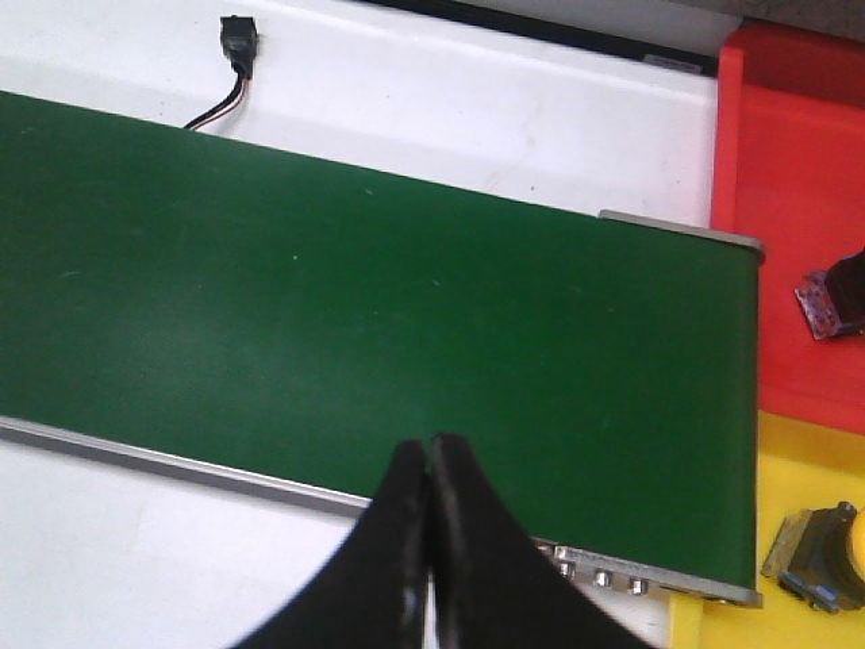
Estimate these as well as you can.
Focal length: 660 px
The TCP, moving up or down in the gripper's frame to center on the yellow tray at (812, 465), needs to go 4.8 in down.
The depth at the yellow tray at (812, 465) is 13.3 in.
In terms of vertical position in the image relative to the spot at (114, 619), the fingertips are further up.
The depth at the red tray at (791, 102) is 17.1 in.
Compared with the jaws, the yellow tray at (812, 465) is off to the right.
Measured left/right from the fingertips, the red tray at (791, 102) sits 9.0 in right.
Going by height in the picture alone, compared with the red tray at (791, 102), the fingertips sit lower.
